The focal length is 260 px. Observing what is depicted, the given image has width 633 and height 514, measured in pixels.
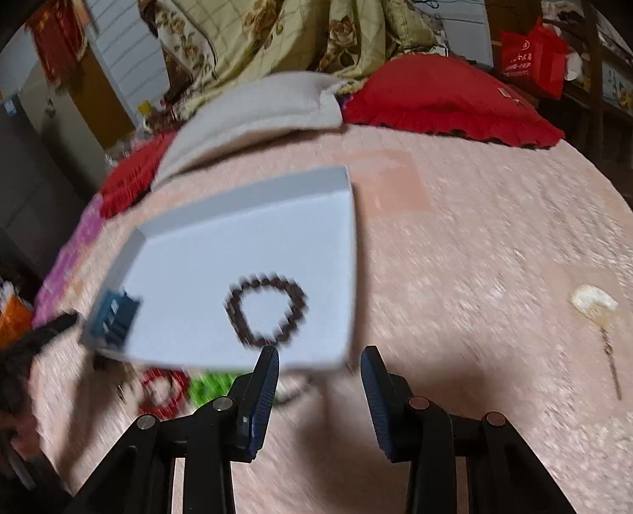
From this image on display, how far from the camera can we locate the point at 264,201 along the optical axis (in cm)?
30.9

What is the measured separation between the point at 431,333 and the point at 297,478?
12.9cm

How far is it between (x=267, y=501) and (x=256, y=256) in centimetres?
21.2

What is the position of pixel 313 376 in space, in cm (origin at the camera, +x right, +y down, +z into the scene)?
(-0.2, 7.9, 16.2)

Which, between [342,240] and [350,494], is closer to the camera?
[350,494]

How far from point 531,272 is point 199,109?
1018 mm

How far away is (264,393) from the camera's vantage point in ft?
0.264

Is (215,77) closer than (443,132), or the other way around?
(443,132)

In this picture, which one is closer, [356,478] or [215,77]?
[356,478]

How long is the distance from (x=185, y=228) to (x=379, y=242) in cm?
27.0

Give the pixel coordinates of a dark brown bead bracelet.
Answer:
[266,310]

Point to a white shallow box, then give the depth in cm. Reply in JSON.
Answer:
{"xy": [244, 194], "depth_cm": 31.5}

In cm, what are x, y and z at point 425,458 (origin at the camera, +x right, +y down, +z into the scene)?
(2.9, 5.1, 4.8)

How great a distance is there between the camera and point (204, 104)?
77.0 centimetres

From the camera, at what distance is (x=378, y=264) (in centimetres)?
20.8

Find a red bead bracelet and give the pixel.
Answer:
[161,391]

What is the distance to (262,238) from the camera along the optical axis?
271mm

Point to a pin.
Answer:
(594, 304)

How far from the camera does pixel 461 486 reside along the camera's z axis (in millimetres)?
86

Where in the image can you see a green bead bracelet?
[211, 387]

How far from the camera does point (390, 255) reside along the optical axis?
21.1cm

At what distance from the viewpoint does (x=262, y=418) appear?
7.1 cm
